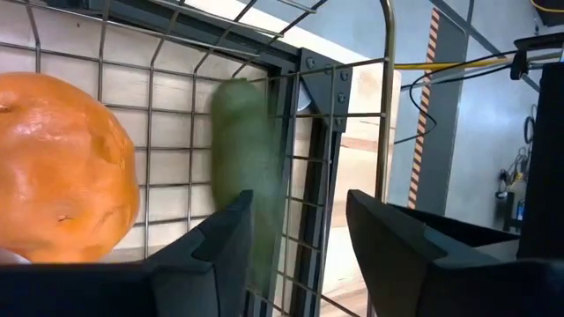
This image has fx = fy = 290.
Measured left/right from the fingertips, the green cucumber seen at (245, 158) sits 3.8 centimeters to the left.
Counting only the direction the gripper points, the green cucumber seen at (245, 158) is ahead of the jaw tips by 10.6 centimeters.
